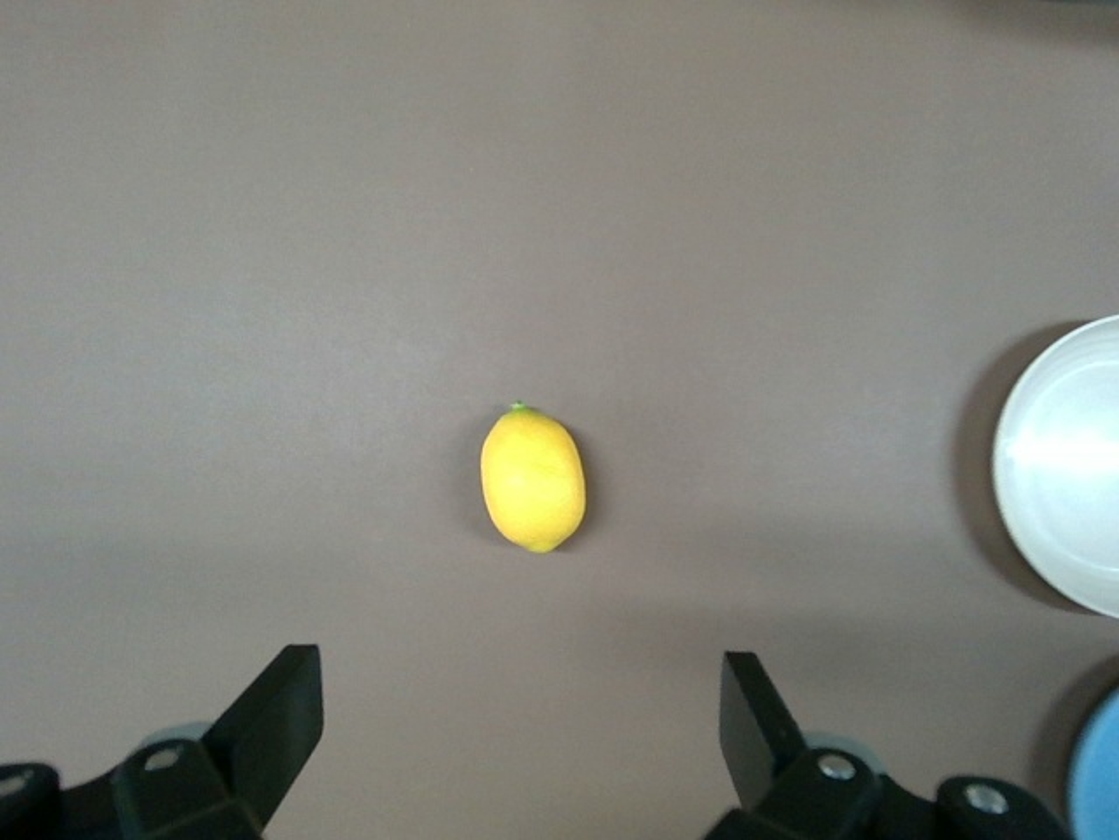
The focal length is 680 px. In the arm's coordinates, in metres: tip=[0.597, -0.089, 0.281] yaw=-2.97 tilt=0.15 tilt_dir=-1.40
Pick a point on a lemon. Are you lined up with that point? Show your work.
Lemon: at (534, 489)
Going straight down, the gripper lands at: (551, 549)
Offset right in the image ≈ -0.008 m
Offset up in the image ≈ 0.041 m
Image right, in the arm's axes = (cos(yaw), sin(yaw)) = (cos(-2.97), sin(-2.97)) = (-0.985, -0.171)
Image up, in the arm's axes = (-sin(yaw), cos(yaw)) = (0.171, -0.985)
Move = offset right × image right + offset up × image up = -0.008 × (-0.985, -0.171) + 0.041 × (0.171, -0.985) = (0.015, -0.039) m
Goal = tip + move = (0.597, -0.089) + (0.015, -0.039) = (0.612, -0.128) m
Distance to move = √(0.015² + (-0.039)²) = 0.042 m
Lined up (within 0.02 m)? 0.042 ≥ 0.02, so no
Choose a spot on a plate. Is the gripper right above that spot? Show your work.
Plate: at (1058, 424)
Going straight down, the gripper lands at: (551, 549)
Offset right in the image ≈ 0.336 m
Offset up in the image ≈ 0.075 m
Image right, in the arm's axes = (cos(yaw), sin(yaw)) = (cos(-2.97), sin(-2.97)) = (-0.985, -0.171)
Image up, in the arm's axes = (-sin(yaw), cos(yaw)) = (0.171, -0.985)
Move = offset right × image right + offset up × image up = 0.336 × (-0.985, -0.171) + 0.075 × (0.171, -0.985) = (-0.318, -0.131) m
Goal = tip + move = (0.597, -0.089) + (-0.318, -0.131) = (0.279, -0.220) m
Distance to move = √((-0.318)² + (-0.131)²) = 0.344 m
Lined up (within 0.02 m)? 0.344 ≥ 0.02, so no
